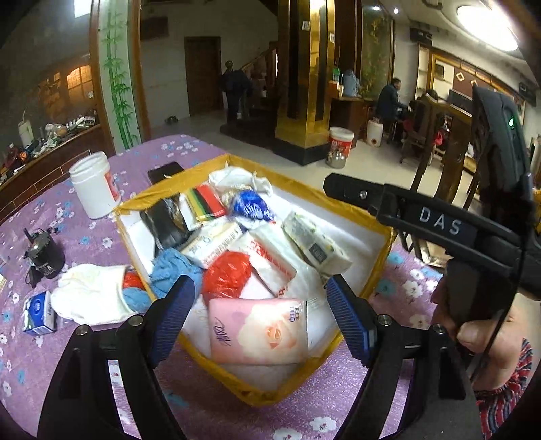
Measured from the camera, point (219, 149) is 53 centimetres away.
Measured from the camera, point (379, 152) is 265 centimetres away.
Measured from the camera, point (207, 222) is 28 centimetres away.
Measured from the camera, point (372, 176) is 203 centimetres away.
